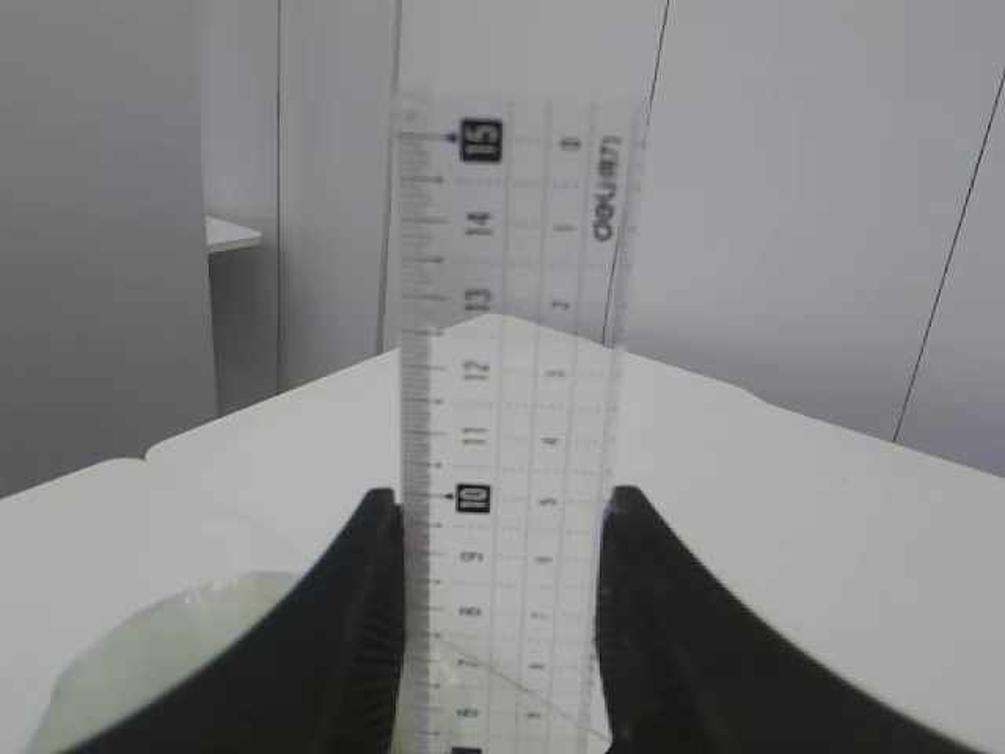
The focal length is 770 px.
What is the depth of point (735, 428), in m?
0.896
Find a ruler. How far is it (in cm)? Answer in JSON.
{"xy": [518, 189], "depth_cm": 9.8}
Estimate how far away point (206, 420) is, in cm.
165.0
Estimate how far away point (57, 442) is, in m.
1.352
